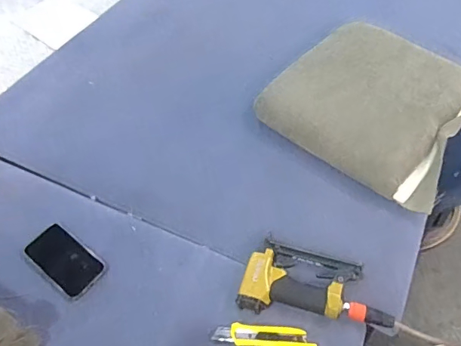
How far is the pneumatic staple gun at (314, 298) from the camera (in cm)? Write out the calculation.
Opposite edges: (237, 297), (395, 318)
True span across the view: about 27.1 cm
Apparent span = sqrt((395 - 237)^2 + (318 - 297)^2) = 159 px
Focal length: about 420 px
Distance = focal length * true span / apparent span = 420 * 27.1 / 159 = 71.6 cm
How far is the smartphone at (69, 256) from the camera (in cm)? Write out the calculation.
Opposite edges: (37, 235), (91, 286)
True span across the view: about 13.6 cm
Apparent span = sqrt((91 - 37)^2 + (286 - 235)^2) = 74 px
Distance = focal length * true span / apparent span = 420 * 13.6 / 74 = 77.2 cm
